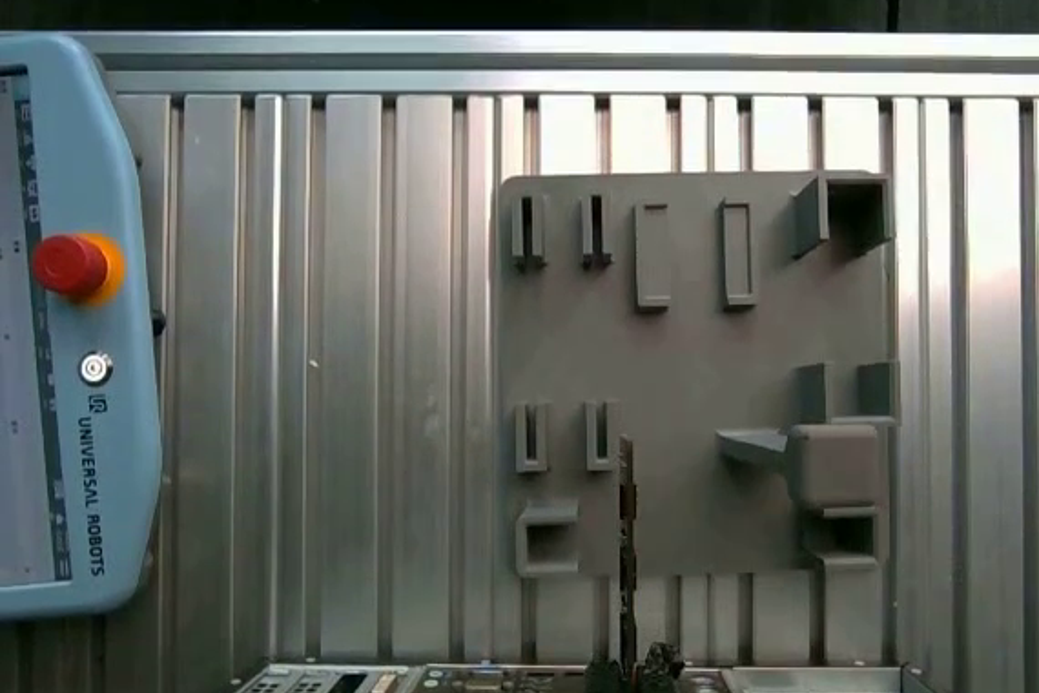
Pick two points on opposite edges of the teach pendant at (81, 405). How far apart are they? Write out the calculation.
True span ≈ 28.7 cm
Edges: (81, 44), (81, 613)
Apparent span = 613 - 44 = 569 px
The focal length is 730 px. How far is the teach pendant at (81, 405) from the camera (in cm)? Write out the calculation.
Distance = focal length * true span / apparent span = 730 * 28.7 / 569 = 36.8 cm
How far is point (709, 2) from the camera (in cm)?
123.6
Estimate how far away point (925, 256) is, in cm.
40.0
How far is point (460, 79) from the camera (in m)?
0.400
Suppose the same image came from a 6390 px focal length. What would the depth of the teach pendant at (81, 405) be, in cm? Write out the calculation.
Distance = focal length * true span / apparent span = 6390 * 28.7 / 569 = 322.3 cm
